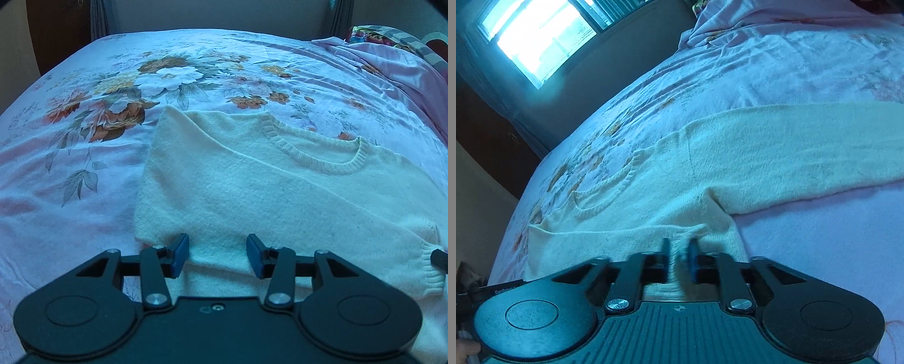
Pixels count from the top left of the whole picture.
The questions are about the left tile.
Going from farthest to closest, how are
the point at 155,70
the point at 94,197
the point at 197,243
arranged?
the point at 155,70 → the point at 94,197 → the point at 197,243

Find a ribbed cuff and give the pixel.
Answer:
(431, 269)

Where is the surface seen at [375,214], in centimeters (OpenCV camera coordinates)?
(17.9, 2.8, 18.7)

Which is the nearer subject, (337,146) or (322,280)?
(322,280)

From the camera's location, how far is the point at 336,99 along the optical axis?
1.178ft

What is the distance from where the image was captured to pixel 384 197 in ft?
0.670

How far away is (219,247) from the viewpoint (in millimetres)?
159

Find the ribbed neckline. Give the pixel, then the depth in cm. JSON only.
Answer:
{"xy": [322, 165], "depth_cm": 22.9}

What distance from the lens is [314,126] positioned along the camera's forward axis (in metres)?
0.285

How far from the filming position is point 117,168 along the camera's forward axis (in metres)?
0.217

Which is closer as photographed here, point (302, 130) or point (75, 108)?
point (302, 130)

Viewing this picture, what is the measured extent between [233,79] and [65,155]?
1.040 feet

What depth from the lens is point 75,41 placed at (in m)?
1.162

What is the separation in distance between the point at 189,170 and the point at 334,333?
0.585 ft

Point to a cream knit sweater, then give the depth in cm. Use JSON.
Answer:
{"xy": [252, 182], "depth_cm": 20.0}

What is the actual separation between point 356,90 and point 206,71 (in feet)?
1.258

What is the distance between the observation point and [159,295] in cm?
6.1

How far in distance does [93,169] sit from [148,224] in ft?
0.401

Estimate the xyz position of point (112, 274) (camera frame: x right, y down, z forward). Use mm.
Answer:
(-43, 34, 71)

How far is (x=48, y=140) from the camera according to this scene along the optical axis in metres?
0.248

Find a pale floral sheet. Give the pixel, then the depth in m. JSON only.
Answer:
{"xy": [70, 168], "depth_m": 0.216}
